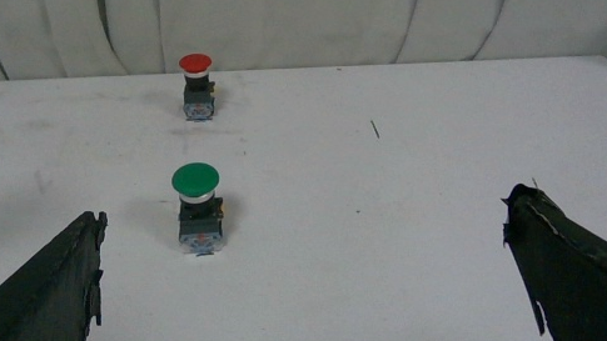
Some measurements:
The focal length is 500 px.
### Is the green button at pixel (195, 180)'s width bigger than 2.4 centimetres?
Yep.

